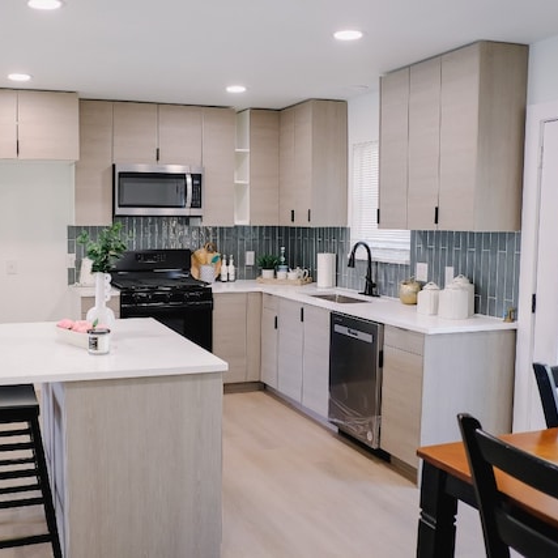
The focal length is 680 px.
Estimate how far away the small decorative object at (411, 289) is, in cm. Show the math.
Endpoints: (411, 277), (411, 305)
Real size ≈ 18.2 cm
Apparent size = 305 − 277 = 28 px
Distance = focal length × real size ÷ apparent size = 680 × 18.2 ÷ 28 = 442.0 cm
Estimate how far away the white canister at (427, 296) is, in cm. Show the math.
Endpoints: (430, 282), (427, 315)
Real size ≈ 20.0 cm
Apparent size = √((430 − 427)² + (315 − 282)²) = 33 px
Distance = focal length × real size ÷ apparent size = 680 × 20.0 ÷ 33 = 412.1 cm
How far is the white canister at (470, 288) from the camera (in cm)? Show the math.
Endpoints: (457, 275), (474, 314)
Real size ≈ 25.1 cm
Apparent size = √((474 − 457)² + (314 − 275)²) = 43 px
Distance = focal length × real size ÷ apparent size = 680 × 25.1 ÷ 43 = 396.9 cm
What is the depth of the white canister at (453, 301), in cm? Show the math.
Endpoints: (453, 287), (453, 319)
Real size ≈ 18.8 cm
Apparent size = 319 − 287 = 32 px
Distance = focal length × real size ÷ apparent size = 680 × 18.8 ÷ 32 = 399.5 cm
